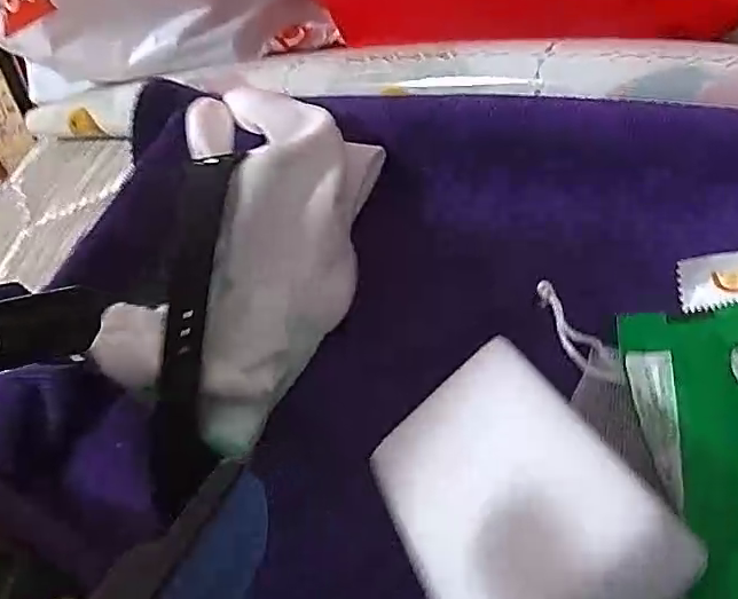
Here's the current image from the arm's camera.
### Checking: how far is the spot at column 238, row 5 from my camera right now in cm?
Approx. 37.5 cm

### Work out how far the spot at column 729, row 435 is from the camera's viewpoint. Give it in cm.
Approx. 15.9 cm

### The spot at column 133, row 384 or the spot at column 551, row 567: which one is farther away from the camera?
The spot at column 133, row 384

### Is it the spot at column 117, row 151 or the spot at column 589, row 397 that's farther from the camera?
The spot at column 117, row 151

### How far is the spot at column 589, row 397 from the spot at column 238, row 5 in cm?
Approx. 30.1 cm

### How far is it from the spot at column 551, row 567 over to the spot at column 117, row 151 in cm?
Approx. 39.3 cm

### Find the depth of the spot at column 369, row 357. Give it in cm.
Approx. 24.4 cm

